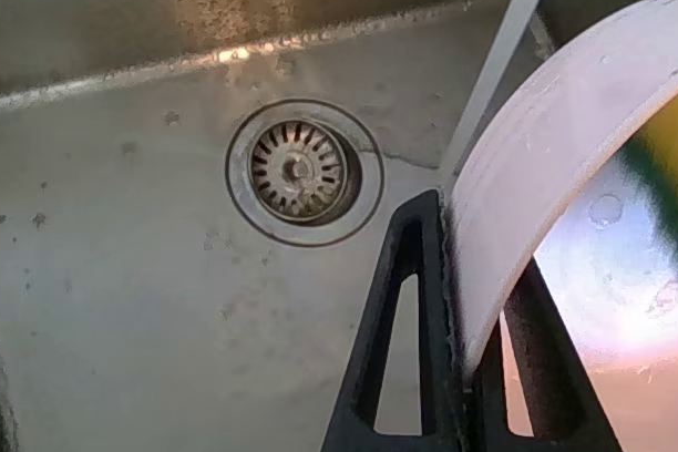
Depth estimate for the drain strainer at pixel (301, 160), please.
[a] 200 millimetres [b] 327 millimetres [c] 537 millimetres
c
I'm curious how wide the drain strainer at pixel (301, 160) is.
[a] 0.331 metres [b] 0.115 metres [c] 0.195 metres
b
